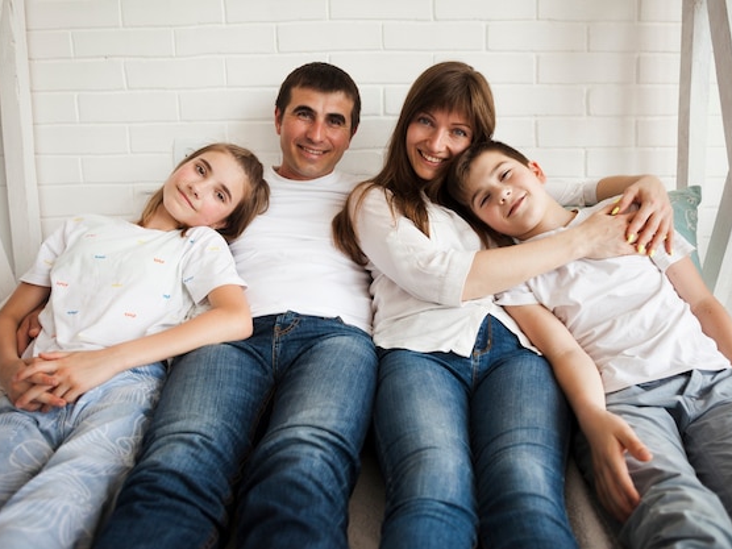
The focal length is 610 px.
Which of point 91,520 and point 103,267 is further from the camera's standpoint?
point 103,267

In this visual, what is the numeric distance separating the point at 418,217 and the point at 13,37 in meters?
1.41

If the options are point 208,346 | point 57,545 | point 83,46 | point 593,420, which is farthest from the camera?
point 83,46

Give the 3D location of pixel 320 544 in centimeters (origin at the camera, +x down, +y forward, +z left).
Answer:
(37, 85, 6)

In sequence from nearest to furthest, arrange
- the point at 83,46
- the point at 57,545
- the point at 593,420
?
1. the point at 57,545
2. the point at 593,420
3. the point at 83,46

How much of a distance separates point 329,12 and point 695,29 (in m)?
1.10

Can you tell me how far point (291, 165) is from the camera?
67.7 inches

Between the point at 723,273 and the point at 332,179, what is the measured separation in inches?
48.8

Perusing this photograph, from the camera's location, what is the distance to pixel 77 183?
1997 mm

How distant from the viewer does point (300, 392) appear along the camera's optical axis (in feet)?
3.84

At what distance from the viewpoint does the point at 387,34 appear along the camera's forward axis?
1894 mm

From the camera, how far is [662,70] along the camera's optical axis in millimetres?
1924

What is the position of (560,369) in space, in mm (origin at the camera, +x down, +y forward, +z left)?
(192, 1240, -394)

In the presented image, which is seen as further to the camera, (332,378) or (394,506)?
(332,378)

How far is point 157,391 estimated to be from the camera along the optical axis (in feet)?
4.21

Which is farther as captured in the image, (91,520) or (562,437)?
(562,437)

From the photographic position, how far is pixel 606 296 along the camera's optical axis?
1.31 m

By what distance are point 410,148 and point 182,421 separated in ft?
2.85

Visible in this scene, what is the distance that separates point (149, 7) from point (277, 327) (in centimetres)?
117

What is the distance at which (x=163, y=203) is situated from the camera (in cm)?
154

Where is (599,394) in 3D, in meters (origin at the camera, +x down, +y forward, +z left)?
(0.23, 1.16, -0.45)

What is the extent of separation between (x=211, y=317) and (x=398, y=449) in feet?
1.64

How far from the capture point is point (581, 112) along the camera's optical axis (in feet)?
6.36
